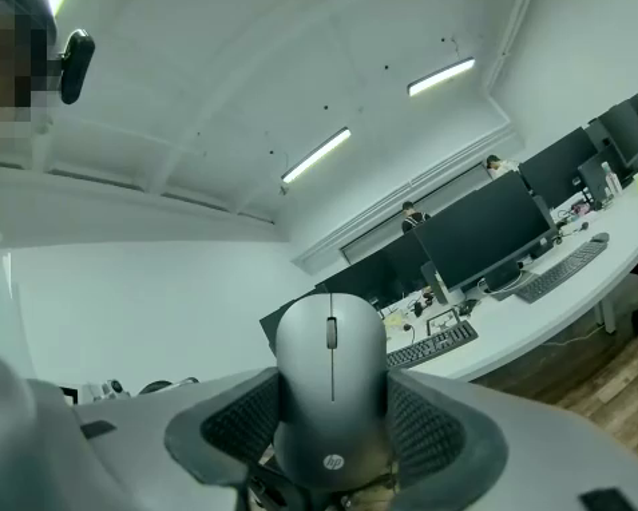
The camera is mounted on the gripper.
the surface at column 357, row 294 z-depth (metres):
1.34
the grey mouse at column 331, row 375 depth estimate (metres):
0.10
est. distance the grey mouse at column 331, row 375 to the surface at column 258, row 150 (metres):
3.40
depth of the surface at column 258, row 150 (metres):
2.90
